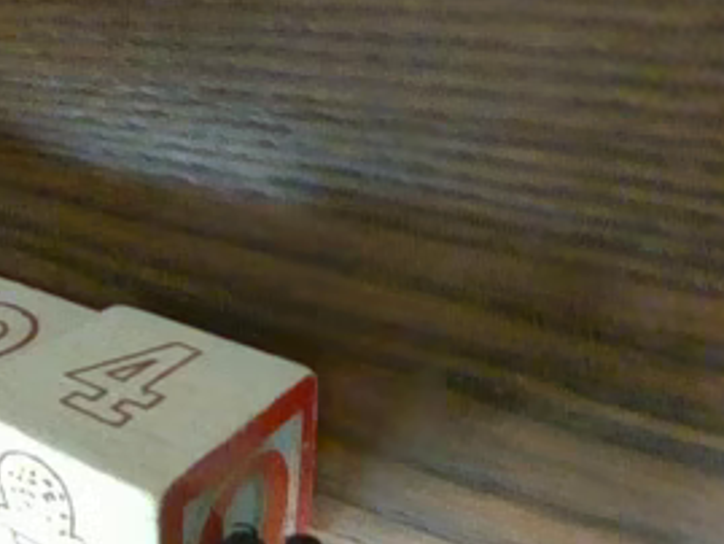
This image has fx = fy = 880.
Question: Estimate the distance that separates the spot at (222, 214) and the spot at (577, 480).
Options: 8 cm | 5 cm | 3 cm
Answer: 5 cm

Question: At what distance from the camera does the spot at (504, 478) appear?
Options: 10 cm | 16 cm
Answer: 10 cm

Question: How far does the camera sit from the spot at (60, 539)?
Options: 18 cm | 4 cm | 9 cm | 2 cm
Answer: 9 cm

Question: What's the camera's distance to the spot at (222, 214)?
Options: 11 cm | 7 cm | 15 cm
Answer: 11 cm

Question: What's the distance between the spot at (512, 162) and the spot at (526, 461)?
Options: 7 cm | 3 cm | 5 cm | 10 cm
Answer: 3 cm

